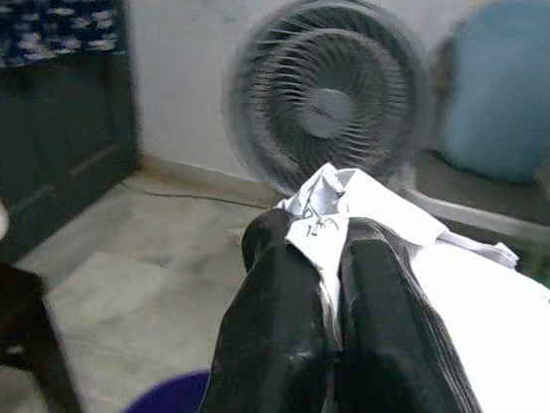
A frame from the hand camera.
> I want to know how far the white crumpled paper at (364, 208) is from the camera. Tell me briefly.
I'd estimate 0.093 m.
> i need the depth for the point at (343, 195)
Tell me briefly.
The point at (343, 195) sits about 0.091 m away.
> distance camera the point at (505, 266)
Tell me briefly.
About 0.106 m.
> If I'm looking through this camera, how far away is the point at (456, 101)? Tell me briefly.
I'd estimate 1.028 m.
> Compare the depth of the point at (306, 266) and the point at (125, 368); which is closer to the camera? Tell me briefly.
The point at (306, 266) is nearer the lens.
